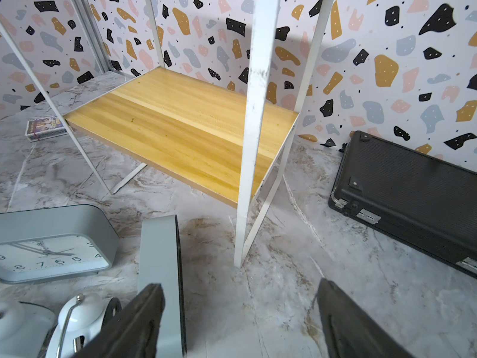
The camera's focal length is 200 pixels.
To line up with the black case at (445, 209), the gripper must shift right.
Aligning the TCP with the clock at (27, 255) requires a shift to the left.
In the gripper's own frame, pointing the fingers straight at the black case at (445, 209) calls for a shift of 0.354 m to the right and 0.114 m down.
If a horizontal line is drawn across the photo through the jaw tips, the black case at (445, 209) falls above it.
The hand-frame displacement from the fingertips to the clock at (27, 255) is 0.320 m to the left, 0.141 m down and 0.153 m forward.
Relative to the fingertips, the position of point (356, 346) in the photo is lower.
